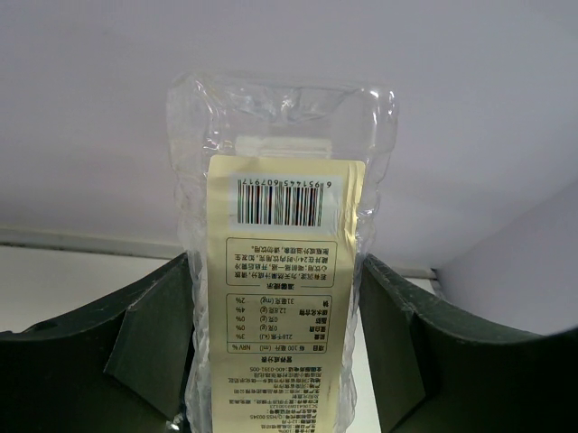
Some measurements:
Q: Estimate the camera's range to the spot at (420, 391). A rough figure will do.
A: The spot at (420, 391) sits about 7 centimeters away.
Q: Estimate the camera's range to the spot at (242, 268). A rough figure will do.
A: The spot at (242, 268) sits about 12 centimeters away.
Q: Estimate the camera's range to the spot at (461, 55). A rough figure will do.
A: The spot at (461, 55) sits about 45 centimeters away.
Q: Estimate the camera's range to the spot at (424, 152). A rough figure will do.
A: The spot at (424, 152) sits about 58 centimeters away.
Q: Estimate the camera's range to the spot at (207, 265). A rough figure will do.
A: The spot at (207, 265) sits about 12 centimeters away.
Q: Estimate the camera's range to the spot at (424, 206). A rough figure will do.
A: The spot at (424, 206) sits about 71 centimeters away.
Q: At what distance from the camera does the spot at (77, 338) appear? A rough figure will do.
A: It's roughly 6 centimeters from the lens.
